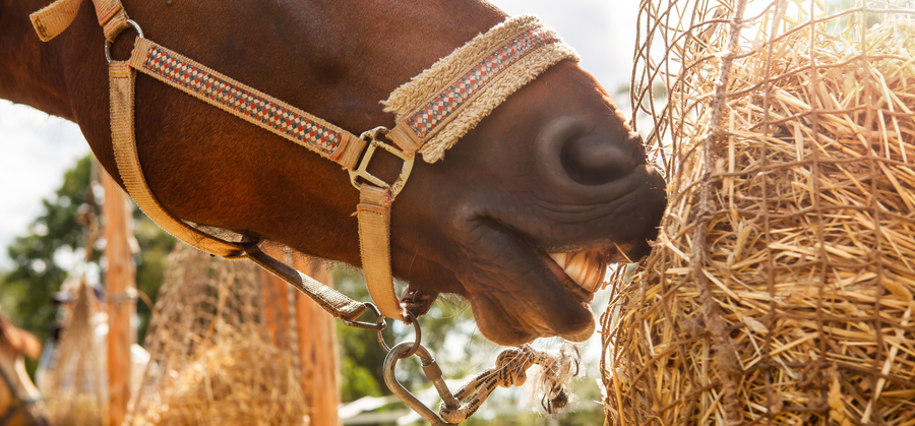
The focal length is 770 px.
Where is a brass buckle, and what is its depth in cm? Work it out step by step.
Position in the image: (368, 158)
Edges: (365, 132), (397, 195)
Size in the image = √((397 − 365)² + (195 − 132)²) = 71 px
Physical size ≈ 5.4 cm
Depth = focal length × physical size ÷ size in the image = 770 × 5.4 ÷ 71 = 58.6 cm
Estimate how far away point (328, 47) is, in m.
0.617
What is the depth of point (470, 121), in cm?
57.3
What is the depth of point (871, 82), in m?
0.472
